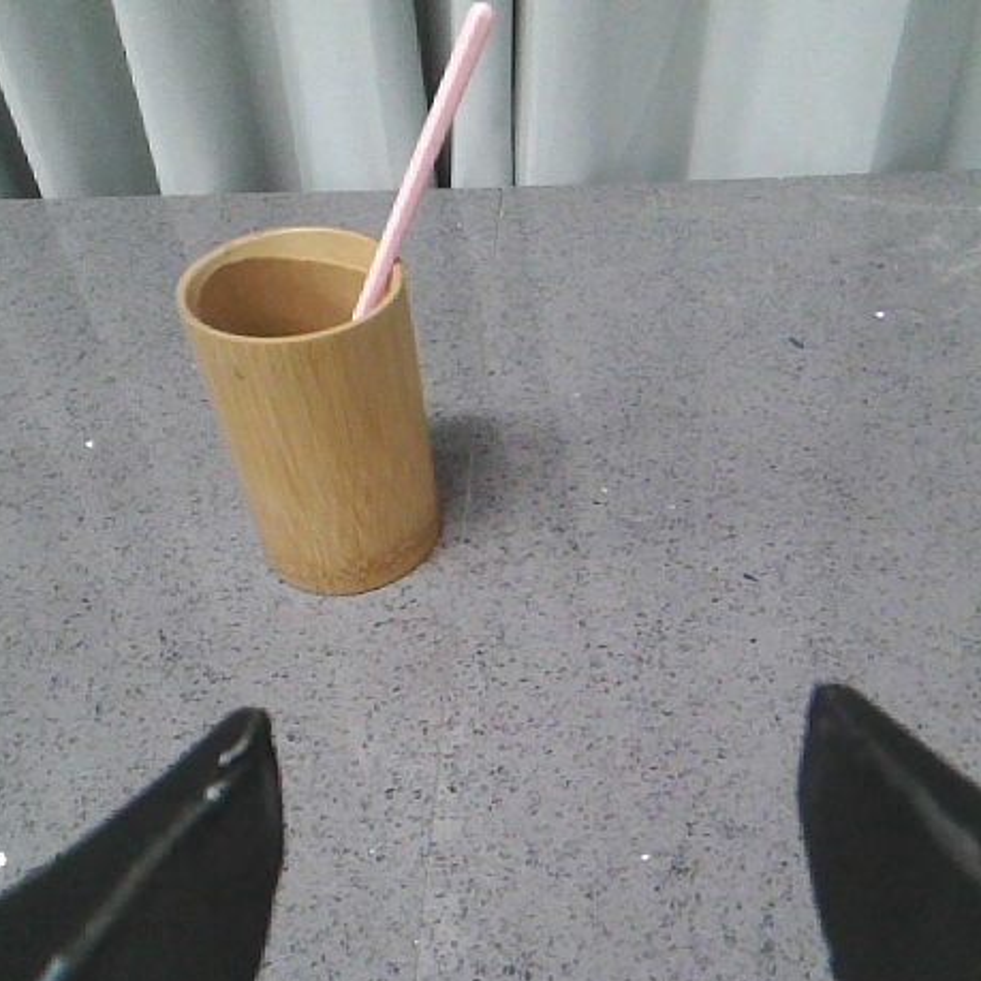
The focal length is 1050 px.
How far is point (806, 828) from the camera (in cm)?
11.3
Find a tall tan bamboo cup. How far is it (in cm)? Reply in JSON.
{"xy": [317, 396], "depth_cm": 36.6}
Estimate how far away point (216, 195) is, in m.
0.711
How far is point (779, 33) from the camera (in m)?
0.664
